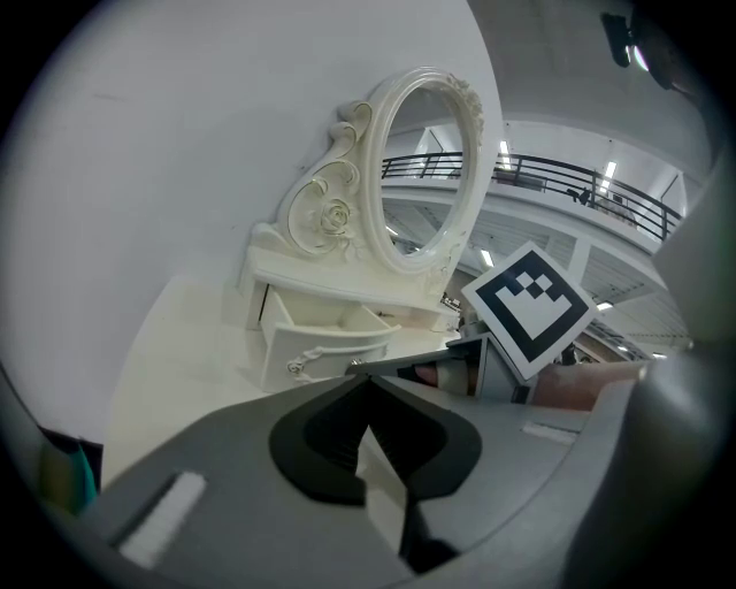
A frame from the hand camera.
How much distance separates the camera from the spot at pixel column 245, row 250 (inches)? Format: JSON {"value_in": 10.5}
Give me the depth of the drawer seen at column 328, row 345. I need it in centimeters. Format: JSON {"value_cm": 15.5}
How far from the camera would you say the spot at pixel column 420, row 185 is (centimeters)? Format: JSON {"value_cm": 329.5}
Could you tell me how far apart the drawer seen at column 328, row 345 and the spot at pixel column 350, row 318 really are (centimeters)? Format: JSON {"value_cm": 13.7}
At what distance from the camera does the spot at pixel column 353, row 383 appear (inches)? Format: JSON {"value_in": 3.6}
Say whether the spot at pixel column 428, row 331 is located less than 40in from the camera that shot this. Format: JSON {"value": true}
